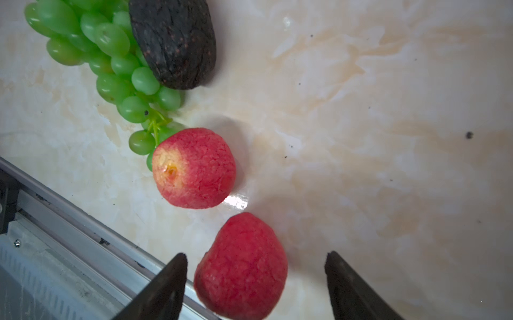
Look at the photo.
**Question:** Assuming the red fruit at (241, 271) stays put, should the dark bumpy avocado be carried down or up in the picture to reach it?
**Answer:** Down

**Question:** Does a forward move of 0.037 m take the gripper's fingertips past the dark bumpy avocado?
**Answer:** No

**Question:** The dark bumpy avocado left or right of gripper?
**Answer:** Left

